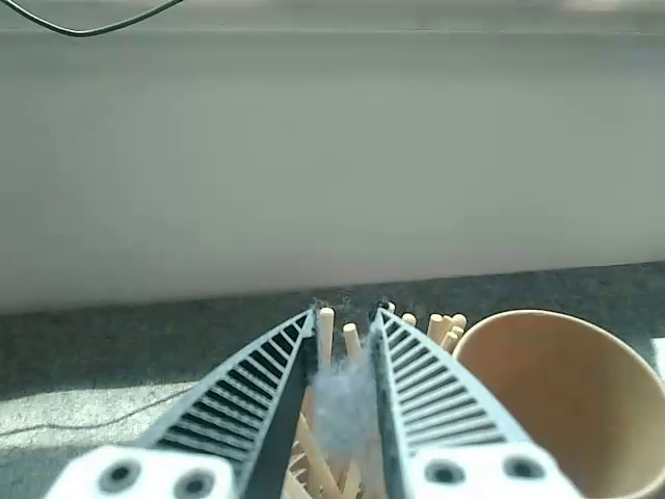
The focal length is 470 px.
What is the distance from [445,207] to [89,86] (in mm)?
304

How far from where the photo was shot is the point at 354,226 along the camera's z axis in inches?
17.20

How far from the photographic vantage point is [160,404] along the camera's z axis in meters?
0.37

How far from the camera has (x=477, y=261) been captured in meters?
0.49

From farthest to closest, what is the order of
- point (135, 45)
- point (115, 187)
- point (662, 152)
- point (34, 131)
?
point (662, 152)
point (115, 187)
point (34, 131)
point (135, 45)

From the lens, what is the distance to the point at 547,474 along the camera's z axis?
73mm

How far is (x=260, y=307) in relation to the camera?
0.46 m

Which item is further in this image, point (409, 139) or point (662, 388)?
point (409, 139)

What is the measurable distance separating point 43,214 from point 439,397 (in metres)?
0.39

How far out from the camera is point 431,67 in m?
0.35

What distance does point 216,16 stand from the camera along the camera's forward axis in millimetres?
278

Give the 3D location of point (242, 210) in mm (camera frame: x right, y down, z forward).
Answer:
(-78, -34, 409)

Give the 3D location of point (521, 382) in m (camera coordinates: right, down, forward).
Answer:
(0.083, 0.058, 0.208)

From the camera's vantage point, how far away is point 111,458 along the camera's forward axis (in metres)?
0.08

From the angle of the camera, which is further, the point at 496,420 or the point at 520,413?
the point at 520,413

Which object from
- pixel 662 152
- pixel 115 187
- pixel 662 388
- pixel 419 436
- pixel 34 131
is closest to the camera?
pixel 419 436

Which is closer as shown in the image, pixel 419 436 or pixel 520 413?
pixel 419 436

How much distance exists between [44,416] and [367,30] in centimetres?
36.4

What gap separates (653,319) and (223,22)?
18.29 inches

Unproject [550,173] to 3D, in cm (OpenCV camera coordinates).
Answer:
(19.9, -7.0, 43.0)

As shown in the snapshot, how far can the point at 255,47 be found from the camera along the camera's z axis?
320 mm

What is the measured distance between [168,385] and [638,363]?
13.04 inches

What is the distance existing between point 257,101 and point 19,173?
19.1 centimetres
